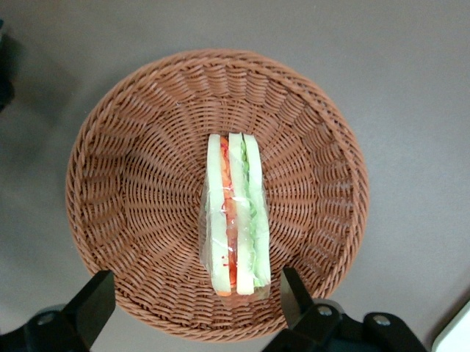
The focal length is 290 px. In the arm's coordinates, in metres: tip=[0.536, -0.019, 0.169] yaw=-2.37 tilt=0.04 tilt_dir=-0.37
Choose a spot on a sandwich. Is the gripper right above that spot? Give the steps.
Sandwich: pixel (237, 214)
Spot straight below the gripper: (222, 236)
Offset right in the image ≈ 0.012 m
Offset up in the image ≈ 0.014 m
Image right, in the arm's axes = (cos(yaw), sin(yaw)) = (cos(-2.37), sin(-2.37)) = (-0.717, -0.697)
Image up, in the arm's axes = (-sin(yaw), cos(yaw)) = (0.697, -0.717)
Move = offset right × image right + offset up × image up = 0.012 × (-0.717, -0.697) + 0.014 × (0.697, -0.717) = (0.001, -0.018) m
Target = tip + move = (0.536, -0.019) + (0.001, -0.018) = (0.537, -0.037) m
Length of the move = √(0.001² + (-0.018)²) = 0.018 m
Lined up (within 0.02 m)? 0.018 < 0.02, so yes
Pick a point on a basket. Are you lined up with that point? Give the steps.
Basket: pixel (133, 191)
Spot straight below the gripper: (222, 236)
Offset right in the image ≈ -0.104 m
Offset up in the image ≈ 0.020 m
Image right, in the arm's axes = (cos(yaw), sin(yaw)) = (cos(-2.37), sin(-2.37)) = (-0.717, -0.697)
Image up, in the arm's axes = (-sin(yaw), cos(yaw)) = (0.697, -0.717)
Move = offset right × image right + offset up × image up = -0.104 × (-0.717, -0.697) + 0.020 × (0.697, -0.717) = (0.089, 0.058) m
Target = tip + move = (0.536, -0.019) + (0.089, 0.058) = (0.625, 0.039) m
Length of the move = √(0.089² + 0.058²) = 0.106 m
Lined up (within 0.02 m)? 0.106 ≥ 0.02, so no
